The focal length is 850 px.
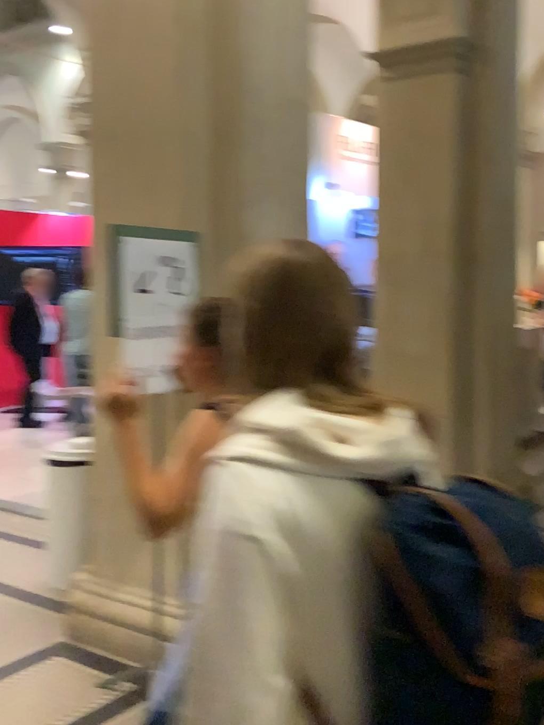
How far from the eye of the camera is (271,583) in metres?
1.03

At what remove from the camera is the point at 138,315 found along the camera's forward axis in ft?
10.2

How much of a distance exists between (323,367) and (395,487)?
0.67ft

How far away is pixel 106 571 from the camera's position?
3.86m

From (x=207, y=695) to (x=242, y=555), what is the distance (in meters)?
0.17

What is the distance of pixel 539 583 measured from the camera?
102 cm

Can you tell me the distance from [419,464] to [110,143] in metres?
2.94

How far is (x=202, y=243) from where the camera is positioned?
11.6 ft

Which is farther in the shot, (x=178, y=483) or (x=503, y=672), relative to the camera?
(x=178, y=483)

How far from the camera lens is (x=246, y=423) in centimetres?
114

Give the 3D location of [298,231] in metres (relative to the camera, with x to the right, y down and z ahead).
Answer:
(0.12, -0.60, 3.85)

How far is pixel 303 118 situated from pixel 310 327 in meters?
2.93

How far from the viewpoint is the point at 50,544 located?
456cm

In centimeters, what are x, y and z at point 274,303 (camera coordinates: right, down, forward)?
(0, -8, 116)

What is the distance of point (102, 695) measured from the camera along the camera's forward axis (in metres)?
3.37

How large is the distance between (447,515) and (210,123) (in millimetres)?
2839

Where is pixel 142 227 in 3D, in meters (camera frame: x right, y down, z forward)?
(-0.50, -0.52, 3.28)

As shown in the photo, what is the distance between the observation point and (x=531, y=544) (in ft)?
3.36

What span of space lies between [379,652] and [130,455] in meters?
1.02
